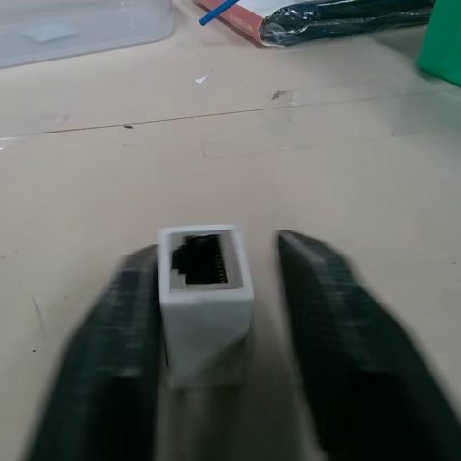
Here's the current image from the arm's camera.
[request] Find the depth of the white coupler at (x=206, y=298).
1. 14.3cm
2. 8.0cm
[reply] 2.
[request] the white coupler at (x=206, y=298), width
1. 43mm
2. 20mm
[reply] 2.
